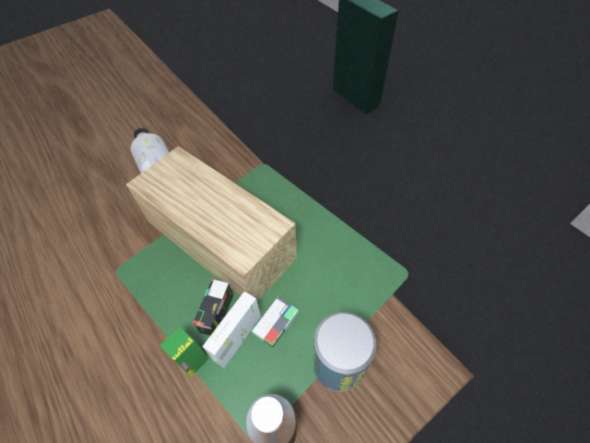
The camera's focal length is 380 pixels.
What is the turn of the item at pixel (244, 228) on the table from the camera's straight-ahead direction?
roughly 49 deg
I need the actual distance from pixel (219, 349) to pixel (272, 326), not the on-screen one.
roughly 10 cm
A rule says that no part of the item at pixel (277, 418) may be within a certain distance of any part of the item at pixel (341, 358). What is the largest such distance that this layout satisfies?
roughly 6 cm
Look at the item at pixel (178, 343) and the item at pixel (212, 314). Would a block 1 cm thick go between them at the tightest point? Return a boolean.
true
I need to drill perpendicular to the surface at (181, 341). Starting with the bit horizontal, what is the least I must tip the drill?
roughly 90 deg
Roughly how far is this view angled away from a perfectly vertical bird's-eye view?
roughly 35 deg
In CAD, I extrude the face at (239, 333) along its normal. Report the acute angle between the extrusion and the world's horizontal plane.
roughly 0 deg
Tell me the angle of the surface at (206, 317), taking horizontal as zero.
roughly 0 deg
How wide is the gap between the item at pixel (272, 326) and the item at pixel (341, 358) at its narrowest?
roughly 5 cm
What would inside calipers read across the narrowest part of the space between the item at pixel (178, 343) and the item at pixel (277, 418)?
roughly 11 cm
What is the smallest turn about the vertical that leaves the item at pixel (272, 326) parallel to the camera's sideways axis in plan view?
roughly 55 deg
